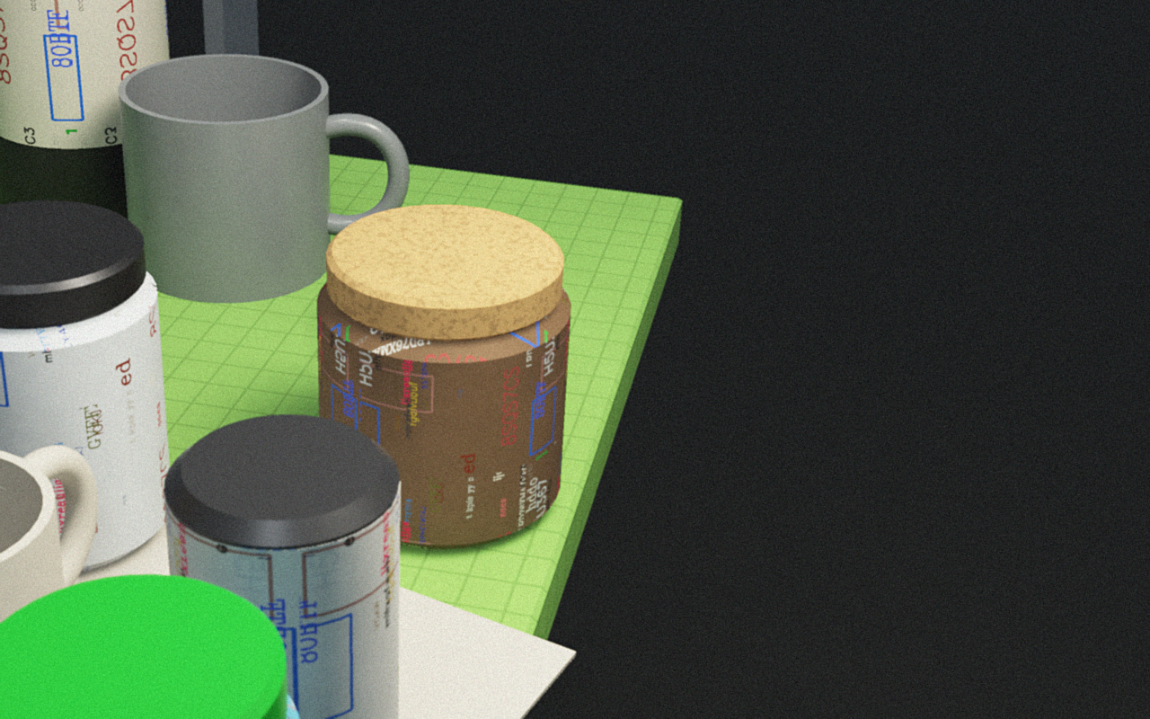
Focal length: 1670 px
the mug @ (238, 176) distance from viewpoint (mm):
715
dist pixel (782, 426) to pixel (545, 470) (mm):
1806
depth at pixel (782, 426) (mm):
2369
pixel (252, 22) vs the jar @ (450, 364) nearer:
jar @ (450, 364)
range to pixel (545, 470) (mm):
590
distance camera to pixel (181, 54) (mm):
3624
